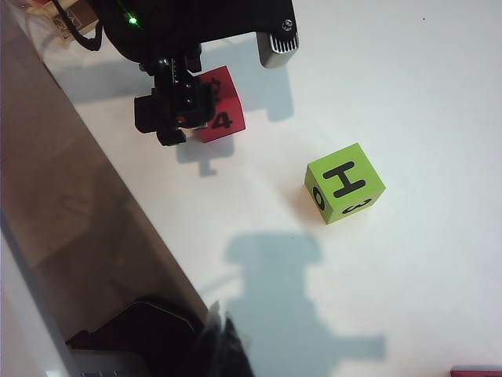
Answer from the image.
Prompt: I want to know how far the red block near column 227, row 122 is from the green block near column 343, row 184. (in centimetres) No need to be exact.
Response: 14

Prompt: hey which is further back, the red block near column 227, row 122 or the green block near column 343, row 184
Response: red block

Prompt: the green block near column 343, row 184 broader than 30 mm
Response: yes

